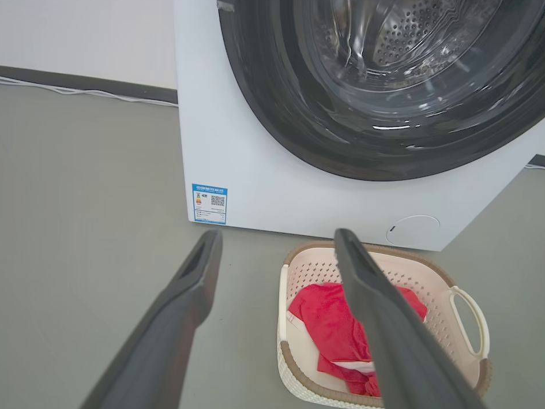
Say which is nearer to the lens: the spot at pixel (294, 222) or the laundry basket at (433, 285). The laundry basket at (433, 285)
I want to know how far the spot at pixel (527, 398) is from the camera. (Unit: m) About 0.513 meters
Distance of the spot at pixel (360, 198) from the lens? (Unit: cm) About 61.9 centimeters
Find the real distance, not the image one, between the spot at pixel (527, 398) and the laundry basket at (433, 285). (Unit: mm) About 334 millimeters
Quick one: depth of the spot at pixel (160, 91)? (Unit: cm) About 128.0 centimeters
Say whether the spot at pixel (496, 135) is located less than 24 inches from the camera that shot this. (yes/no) Yes
